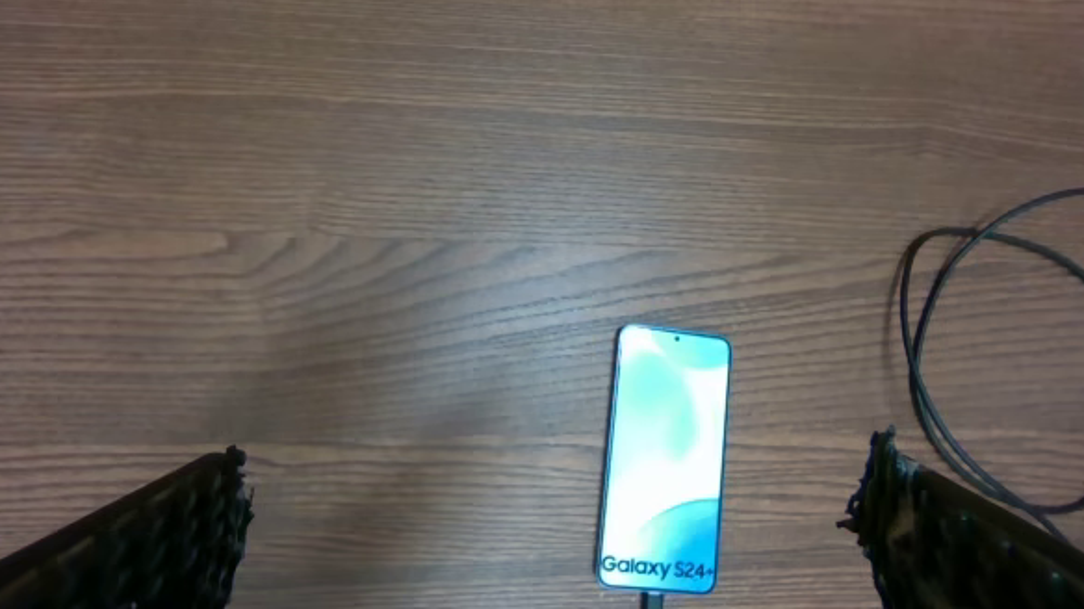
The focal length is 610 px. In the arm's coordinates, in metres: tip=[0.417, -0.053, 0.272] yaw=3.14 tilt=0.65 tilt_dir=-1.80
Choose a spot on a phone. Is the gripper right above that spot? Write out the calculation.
Phone: pixel (671, 392)
Where the gripper would land: (452, 411)
Error right in the picture ≈ 0.136 m
Error up in the picture ≈ 0.012 m
Picture right, in the arm's axes = (cos(yaw), sin(yaw)) = (cos(3.14), sin(3.14)) = (-1.000, 0.002)
Picture up, in the arm's axes = (-sin(yaw), cos(yaw)) = (-0.002, -1.000)
Move = error right · picture right + error up · picture up = 0.136 · (-1.000, 0.002) + 0.012 · (-0.002, -1.000) = (-0.136, -0.012) m
New position = tip + move = (0.417, -0.053) + (-0.136, -0.012) = (0.281, -0.065) m
Distance to move = √((-0.136)² + (-0.012)²) = 0.137 m
Lined up (within 0.02 m)? 0.137 ≥ 0.02, so no
